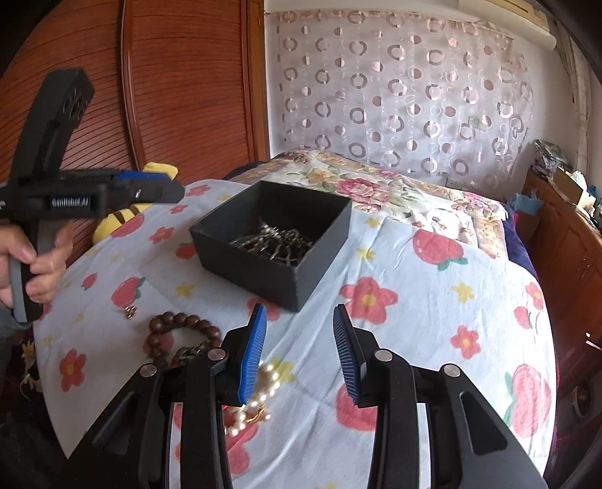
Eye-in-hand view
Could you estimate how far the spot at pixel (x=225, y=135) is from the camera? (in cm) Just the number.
105.7

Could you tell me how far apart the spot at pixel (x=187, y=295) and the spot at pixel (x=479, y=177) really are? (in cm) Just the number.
211.8

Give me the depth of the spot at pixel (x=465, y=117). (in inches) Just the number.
48.4

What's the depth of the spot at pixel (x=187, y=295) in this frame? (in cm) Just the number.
22.0

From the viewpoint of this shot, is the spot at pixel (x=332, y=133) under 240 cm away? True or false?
true

